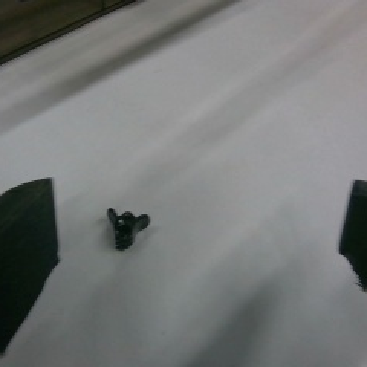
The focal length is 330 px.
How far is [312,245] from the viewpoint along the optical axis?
134 millimetres

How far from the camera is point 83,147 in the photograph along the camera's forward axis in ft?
0.497

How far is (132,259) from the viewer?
0.125m

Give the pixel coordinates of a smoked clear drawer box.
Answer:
[35, 23]

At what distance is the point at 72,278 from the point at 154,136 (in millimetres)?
75

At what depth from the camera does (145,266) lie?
4.87 inches

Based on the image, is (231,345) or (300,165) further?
(300,165)

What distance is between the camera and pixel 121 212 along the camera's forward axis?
13.6 centimetres

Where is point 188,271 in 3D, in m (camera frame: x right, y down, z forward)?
(0.002, 0.033, 0.124)

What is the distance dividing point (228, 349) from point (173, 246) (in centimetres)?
4.0

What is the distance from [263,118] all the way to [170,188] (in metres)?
0.065

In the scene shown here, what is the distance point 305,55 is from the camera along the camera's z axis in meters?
0.202

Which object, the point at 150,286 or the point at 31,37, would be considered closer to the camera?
the point at 150,286

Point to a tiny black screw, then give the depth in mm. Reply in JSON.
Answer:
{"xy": [126, 225], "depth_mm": 123}

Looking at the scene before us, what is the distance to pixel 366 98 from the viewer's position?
186mm

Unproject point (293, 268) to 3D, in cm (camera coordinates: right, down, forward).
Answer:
(4.2, 3.2, 12.9)

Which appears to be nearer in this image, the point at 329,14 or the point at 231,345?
the point at 231,345

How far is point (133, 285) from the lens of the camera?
0.119 metres
